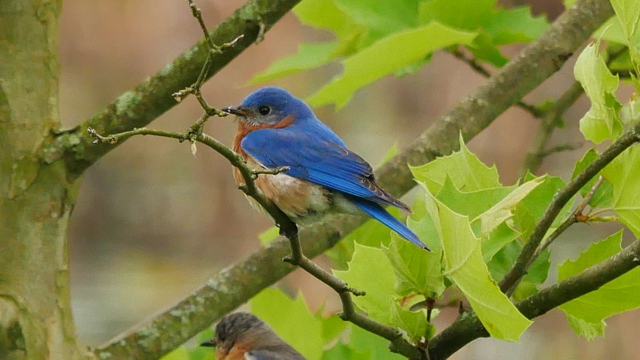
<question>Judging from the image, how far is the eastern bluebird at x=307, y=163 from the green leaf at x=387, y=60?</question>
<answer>9 cm</answer>
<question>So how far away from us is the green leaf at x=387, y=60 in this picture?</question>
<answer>76 cm</answer>
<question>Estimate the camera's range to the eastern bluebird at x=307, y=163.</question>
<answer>80 cm</answer>
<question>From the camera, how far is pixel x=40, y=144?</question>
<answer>69 cm</answer>
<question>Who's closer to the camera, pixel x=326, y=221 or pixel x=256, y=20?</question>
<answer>pixel x=256, y=20</answer>
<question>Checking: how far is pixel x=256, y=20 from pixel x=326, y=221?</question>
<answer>17 cm</answer>
